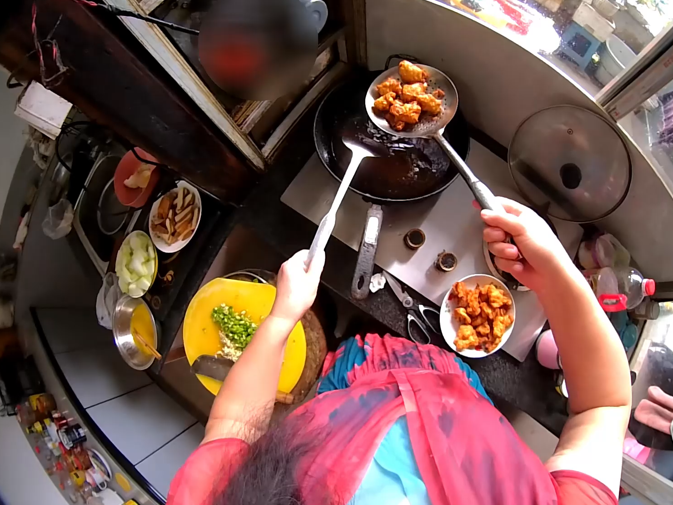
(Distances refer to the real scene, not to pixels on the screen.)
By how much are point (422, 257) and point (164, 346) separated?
77.6 centimetres

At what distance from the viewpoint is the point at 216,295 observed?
26.94 inches

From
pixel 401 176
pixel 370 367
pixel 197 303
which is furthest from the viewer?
pixel 197 303

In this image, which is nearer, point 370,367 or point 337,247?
point 370,367

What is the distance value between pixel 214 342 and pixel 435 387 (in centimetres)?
58.5

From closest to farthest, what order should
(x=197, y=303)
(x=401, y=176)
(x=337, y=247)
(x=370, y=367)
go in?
(x=370, y=367) < (x=401, y=176) < (x=197, y=303) < (x=337, y=247)

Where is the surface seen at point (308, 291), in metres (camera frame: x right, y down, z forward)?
(-0.039, 0.055, 0.389)

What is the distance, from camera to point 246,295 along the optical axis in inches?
26.84

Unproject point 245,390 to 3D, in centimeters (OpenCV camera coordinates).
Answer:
(-13.3, 19.3, 34.9)

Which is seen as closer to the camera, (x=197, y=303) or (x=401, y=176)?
(x=401, y=176)

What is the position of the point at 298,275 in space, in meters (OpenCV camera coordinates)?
(-0.055, 0.032, 0.403)

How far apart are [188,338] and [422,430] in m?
0.68

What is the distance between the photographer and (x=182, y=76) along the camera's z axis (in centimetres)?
31.4

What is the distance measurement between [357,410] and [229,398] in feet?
0.68

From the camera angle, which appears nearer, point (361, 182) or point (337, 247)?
point (361, 182)

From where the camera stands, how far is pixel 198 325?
677 millimetres

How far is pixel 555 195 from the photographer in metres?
0.61

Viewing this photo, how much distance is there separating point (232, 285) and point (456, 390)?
22.93 inches

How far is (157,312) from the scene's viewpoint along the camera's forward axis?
0.65 meters

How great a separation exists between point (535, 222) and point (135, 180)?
1052 mm

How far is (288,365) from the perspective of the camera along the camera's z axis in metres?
0.65

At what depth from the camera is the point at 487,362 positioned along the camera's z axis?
58.3 cm

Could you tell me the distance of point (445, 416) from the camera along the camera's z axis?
23.0 cm
